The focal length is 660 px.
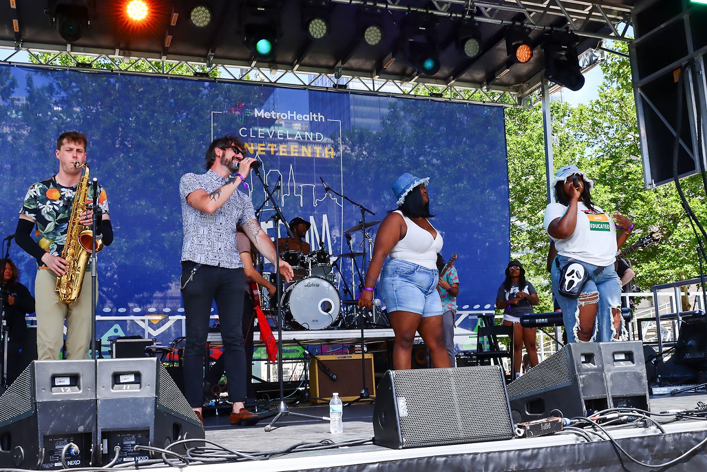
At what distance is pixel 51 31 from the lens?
25.4 feet

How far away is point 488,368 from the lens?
2682 millimetres

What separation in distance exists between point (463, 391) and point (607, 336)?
188 centimetres

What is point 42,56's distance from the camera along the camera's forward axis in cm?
858

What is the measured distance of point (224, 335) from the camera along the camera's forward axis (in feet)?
13.7

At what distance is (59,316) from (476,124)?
734cm

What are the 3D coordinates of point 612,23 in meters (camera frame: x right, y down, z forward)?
(2.83, -2.32, 7.16)

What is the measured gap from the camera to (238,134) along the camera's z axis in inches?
353

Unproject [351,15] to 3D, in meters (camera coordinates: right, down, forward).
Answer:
(-0.02, -2.64, 7.87)

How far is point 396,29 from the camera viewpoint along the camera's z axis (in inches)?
320

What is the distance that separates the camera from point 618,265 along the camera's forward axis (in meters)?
8.67

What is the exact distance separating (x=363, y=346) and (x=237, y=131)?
4476 mm

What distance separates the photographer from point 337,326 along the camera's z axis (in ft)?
24.3

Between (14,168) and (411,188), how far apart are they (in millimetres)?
6037

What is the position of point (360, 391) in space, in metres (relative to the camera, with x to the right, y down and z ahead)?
(0.07, 1.60, 6.74)

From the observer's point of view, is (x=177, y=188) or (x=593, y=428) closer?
(x=593, y=428)

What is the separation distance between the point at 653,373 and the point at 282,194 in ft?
16.7

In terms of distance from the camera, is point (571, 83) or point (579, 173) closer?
point (579, 173)

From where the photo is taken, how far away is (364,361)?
21.8ft

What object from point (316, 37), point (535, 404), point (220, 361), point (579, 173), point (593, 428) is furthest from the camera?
point (316, 37)

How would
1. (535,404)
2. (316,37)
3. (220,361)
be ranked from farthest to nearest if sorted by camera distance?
(316,37) → (220,361) → (535,404)

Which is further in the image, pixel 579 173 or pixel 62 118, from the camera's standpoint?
pixel 62 118

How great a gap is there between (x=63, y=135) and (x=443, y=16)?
15.7 ft
